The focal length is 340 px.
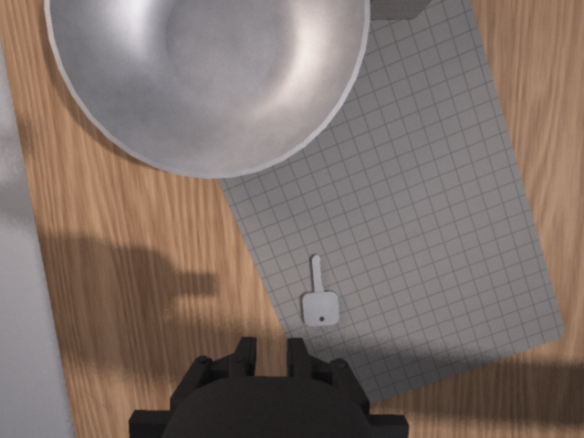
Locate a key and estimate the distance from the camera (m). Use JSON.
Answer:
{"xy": [319, 301], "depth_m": 0.264}

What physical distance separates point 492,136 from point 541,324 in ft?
0.50

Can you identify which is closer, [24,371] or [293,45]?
[293,45]

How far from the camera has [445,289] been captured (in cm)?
26.8

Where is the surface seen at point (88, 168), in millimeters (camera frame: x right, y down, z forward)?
(-150, -37, 247)

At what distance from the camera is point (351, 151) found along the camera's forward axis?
0.814 feet

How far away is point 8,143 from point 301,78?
0.95 metres

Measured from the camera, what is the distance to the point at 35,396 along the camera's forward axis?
0.96m

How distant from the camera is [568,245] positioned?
10.40 inches

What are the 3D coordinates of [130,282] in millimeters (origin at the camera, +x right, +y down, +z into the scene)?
(-126, 49, 262)

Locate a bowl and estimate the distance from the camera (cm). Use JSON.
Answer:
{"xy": [209, 76], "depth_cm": 23.3}

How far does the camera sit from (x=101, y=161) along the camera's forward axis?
0.807 feet

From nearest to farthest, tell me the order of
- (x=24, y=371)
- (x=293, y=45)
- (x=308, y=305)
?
(x=293, y=45) < (x=308, y=305) < (x=24, y=371)

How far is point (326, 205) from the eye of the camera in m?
0.26

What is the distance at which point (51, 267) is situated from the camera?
259 mm

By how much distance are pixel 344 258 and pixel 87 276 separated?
19.9 cm

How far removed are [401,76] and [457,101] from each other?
0.144ft

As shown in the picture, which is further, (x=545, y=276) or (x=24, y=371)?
(x=24, y=371)

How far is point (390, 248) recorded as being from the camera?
0.26m
